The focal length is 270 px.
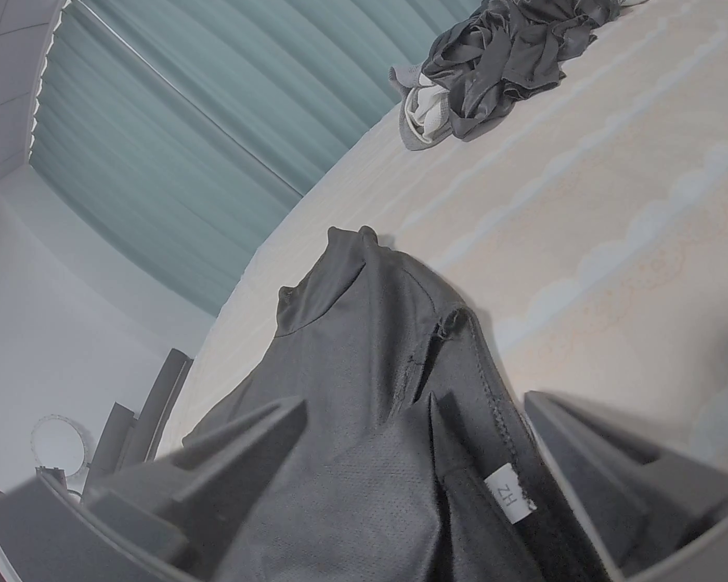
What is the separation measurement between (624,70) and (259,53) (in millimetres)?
1652

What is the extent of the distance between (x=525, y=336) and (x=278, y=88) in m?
1.66

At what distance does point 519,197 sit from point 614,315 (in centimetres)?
10.2

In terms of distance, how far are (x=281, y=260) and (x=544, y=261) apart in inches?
25.41

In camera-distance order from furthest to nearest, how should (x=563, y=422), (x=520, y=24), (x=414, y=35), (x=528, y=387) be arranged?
(x=414, y=35)
(x=520, y=24)
(x=528, y=387)
(x=563, y=422)

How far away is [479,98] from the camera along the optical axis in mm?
217

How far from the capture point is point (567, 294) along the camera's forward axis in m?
0.10

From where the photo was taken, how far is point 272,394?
10.53 inches

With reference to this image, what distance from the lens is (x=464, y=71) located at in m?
0.23

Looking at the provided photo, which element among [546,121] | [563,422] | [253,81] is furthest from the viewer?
[253,81]

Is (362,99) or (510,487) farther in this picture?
(362,99)

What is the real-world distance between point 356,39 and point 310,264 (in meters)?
1.37

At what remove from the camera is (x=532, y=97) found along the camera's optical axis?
0.20 metres

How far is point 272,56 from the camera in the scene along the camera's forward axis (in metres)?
1.10

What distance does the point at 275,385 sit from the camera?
0.27 m

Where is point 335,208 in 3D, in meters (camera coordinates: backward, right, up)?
(-0.537, -0.060, 0.166)

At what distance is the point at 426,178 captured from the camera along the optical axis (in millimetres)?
275

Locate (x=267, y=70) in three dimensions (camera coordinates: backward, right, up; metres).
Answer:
(-1.150, -0.569, 1.152)

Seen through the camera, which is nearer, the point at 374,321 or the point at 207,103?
the point at 374,321

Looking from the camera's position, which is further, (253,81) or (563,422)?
(253,81)

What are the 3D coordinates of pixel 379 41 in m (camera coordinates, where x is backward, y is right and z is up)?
(-1.036, 0.032, 1.259)

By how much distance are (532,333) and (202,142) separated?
192.7 centimetres

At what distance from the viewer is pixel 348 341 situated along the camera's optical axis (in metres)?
0.21
